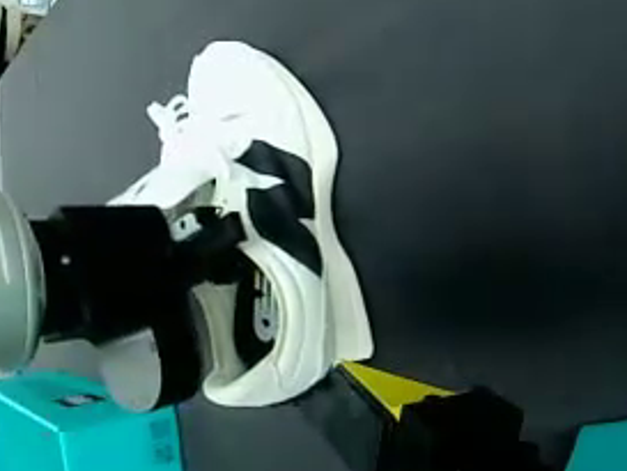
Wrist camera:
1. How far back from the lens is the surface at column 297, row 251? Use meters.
That's 0.326 m.
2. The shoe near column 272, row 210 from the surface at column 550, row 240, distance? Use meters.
They're about 0.186 m apart.
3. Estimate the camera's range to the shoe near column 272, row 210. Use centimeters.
Depth: 32.6 cm.
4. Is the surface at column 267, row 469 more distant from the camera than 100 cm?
no
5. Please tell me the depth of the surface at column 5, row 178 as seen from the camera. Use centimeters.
87.1 cm.
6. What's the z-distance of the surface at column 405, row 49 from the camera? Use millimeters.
Roughly 330 mm from the viewpoint.
